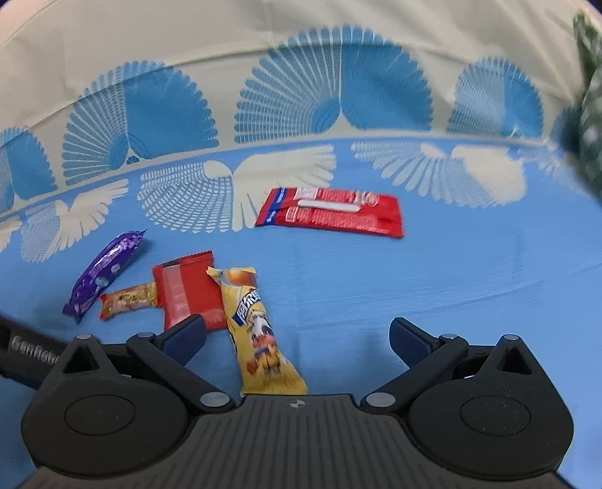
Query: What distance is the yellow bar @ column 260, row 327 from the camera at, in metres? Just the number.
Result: 0.162
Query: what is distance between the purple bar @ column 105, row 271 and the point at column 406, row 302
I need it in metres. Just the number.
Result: 0.262
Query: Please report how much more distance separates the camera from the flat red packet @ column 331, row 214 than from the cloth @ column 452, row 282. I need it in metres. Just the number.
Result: 0.062
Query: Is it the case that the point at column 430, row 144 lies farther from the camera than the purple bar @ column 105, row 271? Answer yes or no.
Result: yes
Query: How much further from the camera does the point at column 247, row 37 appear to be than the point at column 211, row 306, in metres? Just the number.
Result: 0.084
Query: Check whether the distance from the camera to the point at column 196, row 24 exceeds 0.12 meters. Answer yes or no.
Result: yes
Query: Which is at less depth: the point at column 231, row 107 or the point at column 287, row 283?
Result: point at column 287, row 283
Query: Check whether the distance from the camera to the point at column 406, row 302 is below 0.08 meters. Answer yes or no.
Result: no
